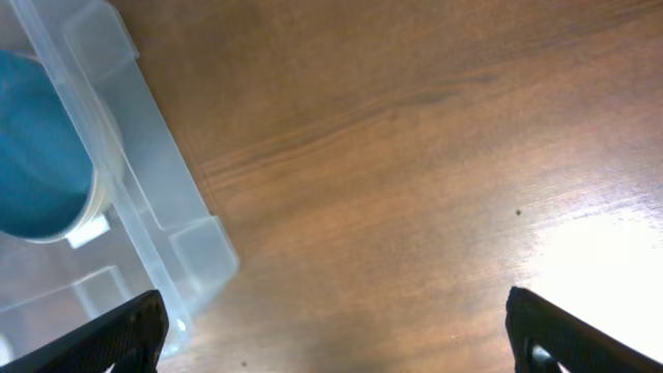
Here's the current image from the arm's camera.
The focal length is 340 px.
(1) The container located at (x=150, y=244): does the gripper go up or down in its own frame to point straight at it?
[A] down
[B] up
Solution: A
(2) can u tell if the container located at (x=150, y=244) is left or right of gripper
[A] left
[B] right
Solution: A
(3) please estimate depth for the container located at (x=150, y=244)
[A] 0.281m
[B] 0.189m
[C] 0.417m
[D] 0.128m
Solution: C
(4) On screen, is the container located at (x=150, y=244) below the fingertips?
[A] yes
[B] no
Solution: B
